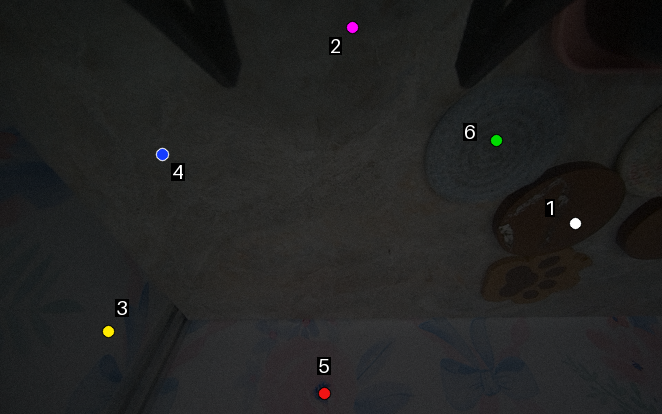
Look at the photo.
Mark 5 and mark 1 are 0.38 m apart.
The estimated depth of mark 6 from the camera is 0.18 m.
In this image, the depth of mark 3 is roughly 0.30 m.
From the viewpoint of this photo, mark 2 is 0.14 m away.
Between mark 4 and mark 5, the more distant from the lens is mark 5.
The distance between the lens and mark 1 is 0.24 m.
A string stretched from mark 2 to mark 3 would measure 0.44 m.
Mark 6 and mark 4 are 0.27 m apart.
